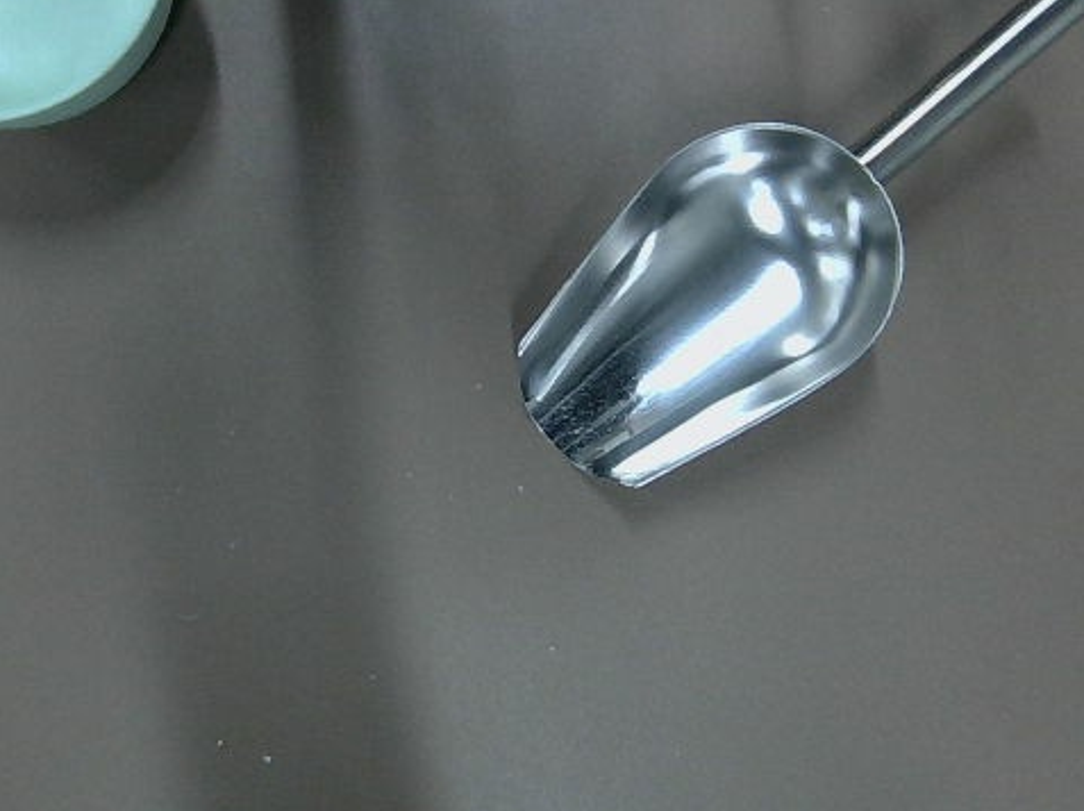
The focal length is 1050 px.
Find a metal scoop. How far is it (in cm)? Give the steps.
Pixel: (721, 316)
Edges: (729, 128), (896, 295)
Span in pixels = sqrt((896 - 729)**2 + (295 - 128)**2) = 236 px
Real span ~ 8.3 cm
Depth = focal length * real span / span in pixels = 1050 * 8.3 / 236 = 36.9 cm
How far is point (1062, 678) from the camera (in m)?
0.40
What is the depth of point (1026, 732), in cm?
39.6
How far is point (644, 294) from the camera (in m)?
0.39
